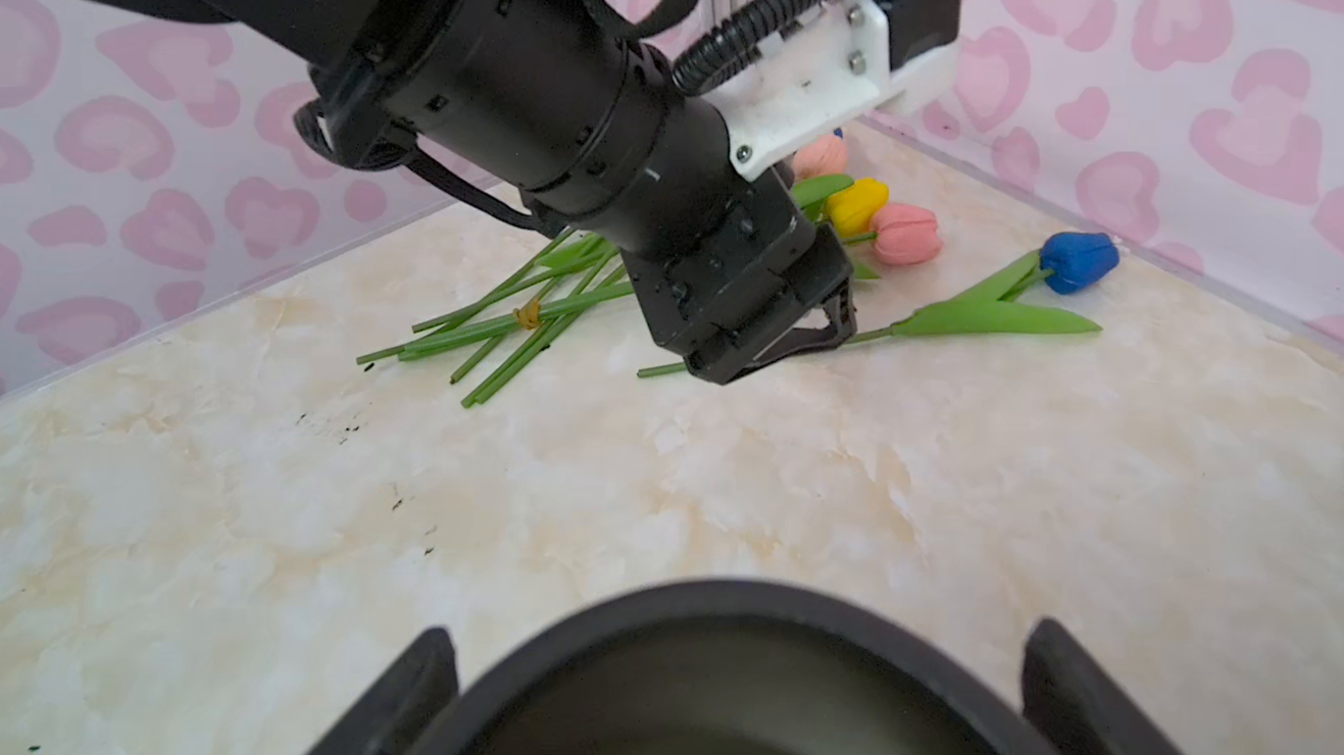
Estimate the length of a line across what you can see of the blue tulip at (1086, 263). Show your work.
Actual size ≈ 4.2 cm
Edges: (1040, 263), (1117, 263)
Apparent size = 1117 - 1040 = 77 px
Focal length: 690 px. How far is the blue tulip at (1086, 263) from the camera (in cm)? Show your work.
Distance from the camera = focal length × actual size / apparent size = 690 × 4.2 / 77 = 37.6 cm
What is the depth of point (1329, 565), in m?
0.283
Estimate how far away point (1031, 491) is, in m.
0.318
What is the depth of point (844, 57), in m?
0.230
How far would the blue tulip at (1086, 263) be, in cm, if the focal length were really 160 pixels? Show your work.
Distance from the camera = focal length × actual size / apparent size = 160 × 4.2 / 77 = 8.7 cm
